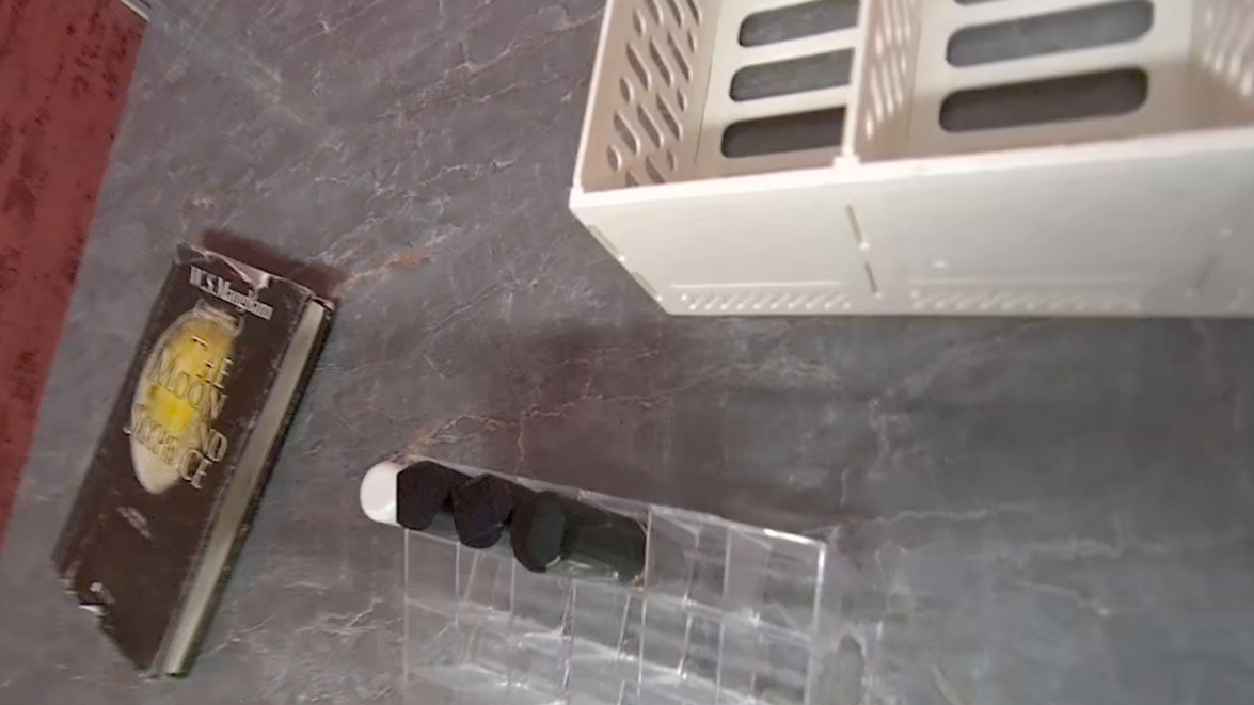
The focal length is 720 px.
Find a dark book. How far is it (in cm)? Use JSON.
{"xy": [232, 336], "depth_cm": 41.8}
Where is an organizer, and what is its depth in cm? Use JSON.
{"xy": [588, 697], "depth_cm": 28.1}
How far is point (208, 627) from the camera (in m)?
0.402
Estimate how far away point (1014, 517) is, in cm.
22.4
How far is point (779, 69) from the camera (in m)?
0.293
